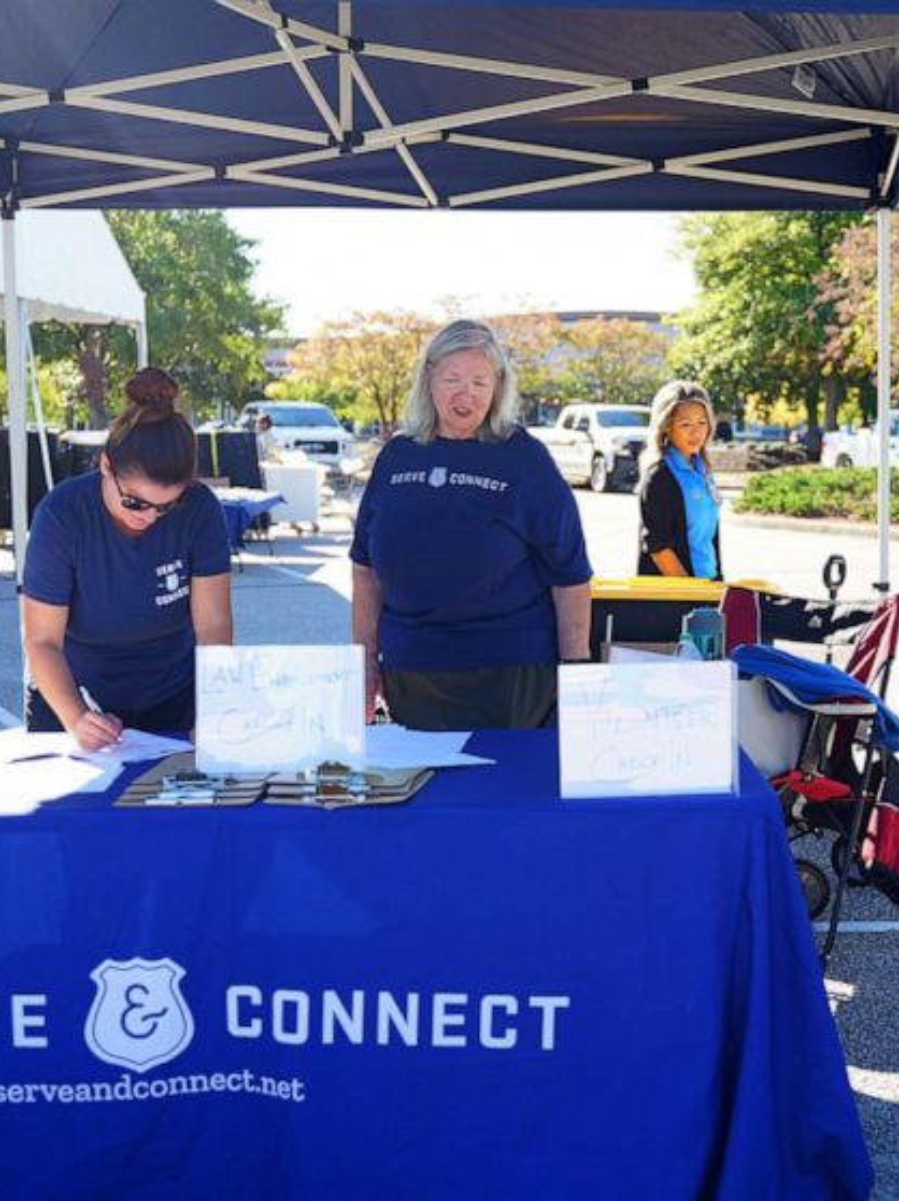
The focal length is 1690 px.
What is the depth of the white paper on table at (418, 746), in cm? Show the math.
Edges: (360, 762), (494, 762)
Real size ≈ 24.1 cm
Apparent size = 494 - 360 = 134 px
Distance from the camera = focal length · real size / apparent size = 1690 · 24.1 / 134 = 303.9 cm
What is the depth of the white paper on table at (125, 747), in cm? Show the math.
Edges: (57, 742), (189, 742)
Real size ≈ 23.9 cm
Apparent size = 189 - 57 = 132 px
Distance from the camera = focal length · real size / apparent size = 1690 · 23.9 / 132 = 306.0 cm
